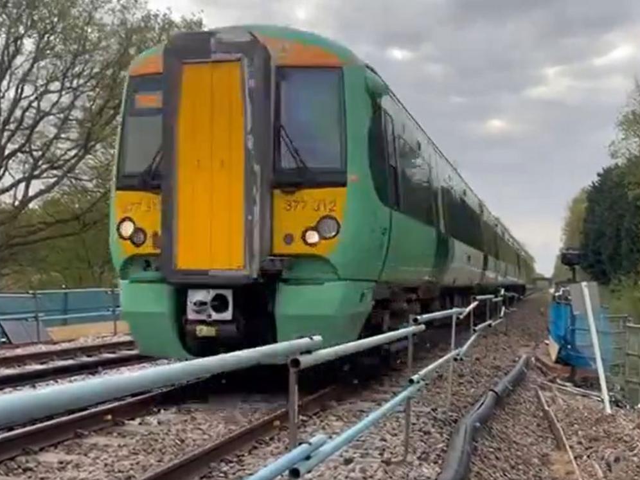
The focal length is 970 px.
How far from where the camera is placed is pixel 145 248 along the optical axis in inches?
344

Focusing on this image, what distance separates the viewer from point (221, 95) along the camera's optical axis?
8.50 metres

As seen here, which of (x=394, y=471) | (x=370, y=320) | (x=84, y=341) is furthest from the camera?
(x=84, y=341)

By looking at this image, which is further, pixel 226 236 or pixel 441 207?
pixel 441 207

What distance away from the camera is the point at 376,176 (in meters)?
9.09

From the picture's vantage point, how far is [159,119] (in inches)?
351

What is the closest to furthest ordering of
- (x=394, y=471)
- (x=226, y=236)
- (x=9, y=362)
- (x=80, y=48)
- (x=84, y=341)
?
(x=394, y=471)
(x=226, y=236)
(x=9, y=362)
(x=84, y=341)
(x=80, y=48)

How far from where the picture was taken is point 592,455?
29.0 feet

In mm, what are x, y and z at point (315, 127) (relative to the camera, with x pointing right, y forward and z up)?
(-38, 8808, 1022)

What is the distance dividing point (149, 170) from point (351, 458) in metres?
3.65

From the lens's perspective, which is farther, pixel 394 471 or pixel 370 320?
pixel 370 320

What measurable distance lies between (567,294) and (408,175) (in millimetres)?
6655

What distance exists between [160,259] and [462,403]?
141 inches

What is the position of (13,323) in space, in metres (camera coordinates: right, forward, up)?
(-5.52, 17.58, -1.50)

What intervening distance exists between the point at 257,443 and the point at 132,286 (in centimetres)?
248

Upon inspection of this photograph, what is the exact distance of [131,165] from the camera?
9031 millimetres

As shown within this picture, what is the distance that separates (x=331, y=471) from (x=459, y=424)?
7.21ft

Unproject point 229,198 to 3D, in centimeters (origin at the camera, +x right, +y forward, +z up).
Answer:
(-79, 847, 36)

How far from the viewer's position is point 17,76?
1083 inches

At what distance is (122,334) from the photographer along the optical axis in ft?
68.6

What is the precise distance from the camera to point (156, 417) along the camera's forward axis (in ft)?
26.0

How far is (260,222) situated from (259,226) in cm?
5

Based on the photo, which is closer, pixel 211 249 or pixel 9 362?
pixel 211 249
